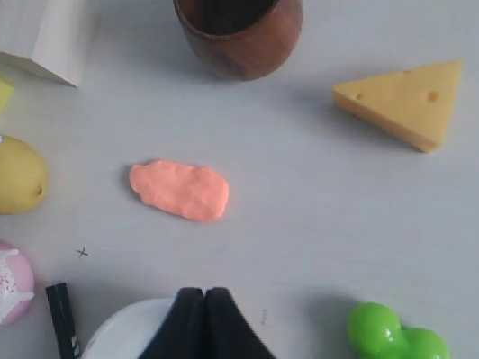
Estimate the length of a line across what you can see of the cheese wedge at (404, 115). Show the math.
True span ≈ 4.4 cm
Edge pixels: (396, 72), (411, 144)
Span in the image = √((411 - 396)² + (144 - 72)²) = 74 px
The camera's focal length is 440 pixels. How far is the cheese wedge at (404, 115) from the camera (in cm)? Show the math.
Depth = focal length · true span / span in the image = 440 · 4.4 / 74 = 26.2 cm
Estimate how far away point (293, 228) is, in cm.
30.6
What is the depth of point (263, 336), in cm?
30.8
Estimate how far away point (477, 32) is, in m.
0.28
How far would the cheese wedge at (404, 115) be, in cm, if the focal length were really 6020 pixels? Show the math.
Depth = focal length · true span / span in the image = 6020 · 4.4 / 74 = 357.9 cm
